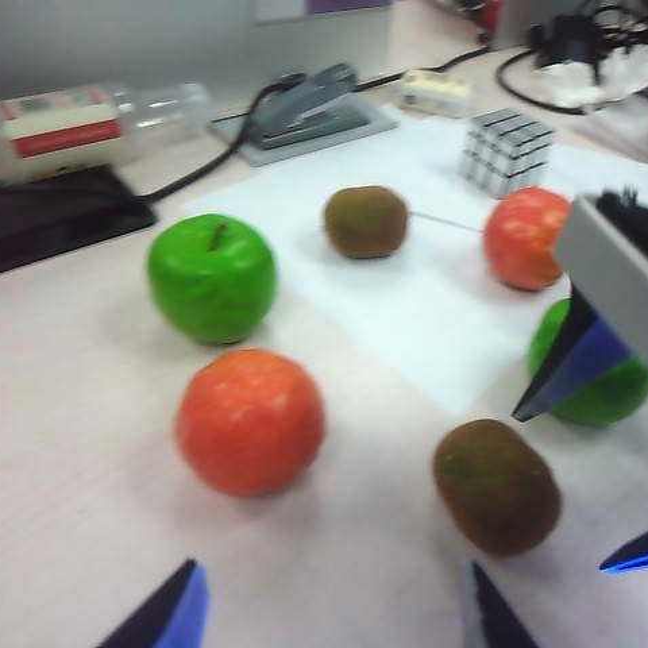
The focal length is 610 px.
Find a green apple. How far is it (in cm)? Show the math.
Position in the image: (212, 276)
Opposite edges: (166, 229), (258, 322)
Span in the image = sqrt((258 - 166)^2 + (322 - 229)^2) = 131 px
Physical span: about 8.0 cm
Depth = focal length * physical span / span in the image = 610 * 8.0 / 131 = 37.3 cm
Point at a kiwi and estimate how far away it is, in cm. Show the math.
Position in the image: (494, 482)
Opposite edges: (464, 423), (530, 547)
Span in the image = sqrt((530 - 464)^2 + (547 - 423)^2) = 140 px
Physical span: about 6.9 cm
Depth = focal length * physical span / span in the image = 610 * 6.9 / 140 = 30.1 cm
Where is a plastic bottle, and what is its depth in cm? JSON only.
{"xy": [62, 131], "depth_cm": 48.4}
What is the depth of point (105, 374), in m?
0.381
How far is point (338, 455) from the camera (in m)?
0.360
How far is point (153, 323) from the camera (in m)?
0.417
